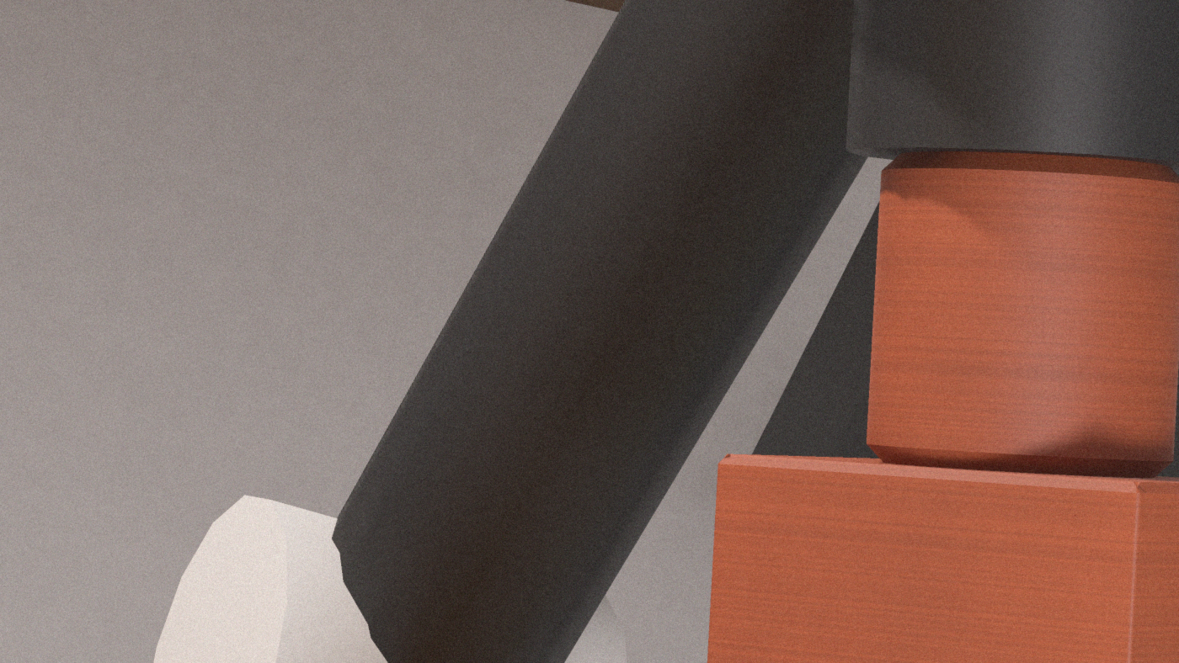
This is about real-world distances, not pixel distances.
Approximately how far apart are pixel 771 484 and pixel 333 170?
10.396ft

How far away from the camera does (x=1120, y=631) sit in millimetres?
691

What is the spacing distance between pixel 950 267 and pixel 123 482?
2.43 meters

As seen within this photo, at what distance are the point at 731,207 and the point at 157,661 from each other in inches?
8.30

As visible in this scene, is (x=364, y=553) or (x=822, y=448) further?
(x=822, y=448)

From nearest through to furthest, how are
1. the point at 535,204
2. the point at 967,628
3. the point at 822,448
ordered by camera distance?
the point at 967,628 → the point at 535,204 → the point at 822,448

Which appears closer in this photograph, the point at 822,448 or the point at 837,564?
the point at 837,564

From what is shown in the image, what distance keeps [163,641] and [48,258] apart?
2379 mm

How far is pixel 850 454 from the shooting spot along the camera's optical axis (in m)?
3.52

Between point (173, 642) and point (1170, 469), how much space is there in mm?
2598

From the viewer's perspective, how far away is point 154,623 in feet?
9.62

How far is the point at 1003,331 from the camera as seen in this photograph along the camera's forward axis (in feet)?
2.34

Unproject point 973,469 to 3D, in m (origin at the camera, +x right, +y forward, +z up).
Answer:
(0.063, 0.718, -0.023)

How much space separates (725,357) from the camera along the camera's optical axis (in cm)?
97.2

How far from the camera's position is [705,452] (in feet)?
12.01

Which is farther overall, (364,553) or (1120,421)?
(364,553)

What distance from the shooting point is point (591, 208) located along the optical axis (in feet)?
3.13

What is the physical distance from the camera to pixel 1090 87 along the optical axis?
0.71 m

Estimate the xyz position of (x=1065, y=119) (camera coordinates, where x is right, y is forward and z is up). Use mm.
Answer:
(77, 708, 34)

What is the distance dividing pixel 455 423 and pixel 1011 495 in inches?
11.71

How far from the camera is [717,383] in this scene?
981mm

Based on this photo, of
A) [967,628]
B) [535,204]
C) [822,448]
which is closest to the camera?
[967,628]

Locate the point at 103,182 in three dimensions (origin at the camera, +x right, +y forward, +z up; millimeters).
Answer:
(-399, 3617, 122)
